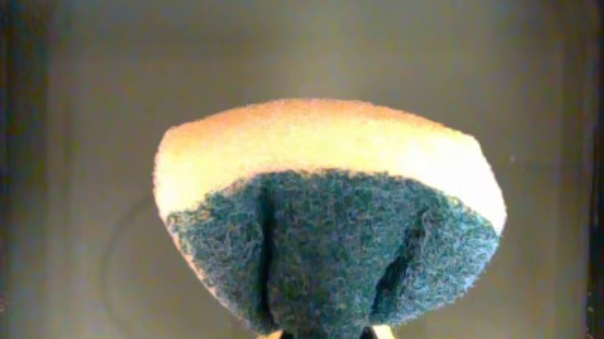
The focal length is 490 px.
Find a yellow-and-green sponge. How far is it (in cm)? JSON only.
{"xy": [331, 219], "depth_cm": 6.8}
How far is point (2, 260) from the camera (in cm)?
14.5
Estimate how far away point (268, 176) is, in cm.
6.6
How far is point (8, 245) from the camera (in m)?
0.145
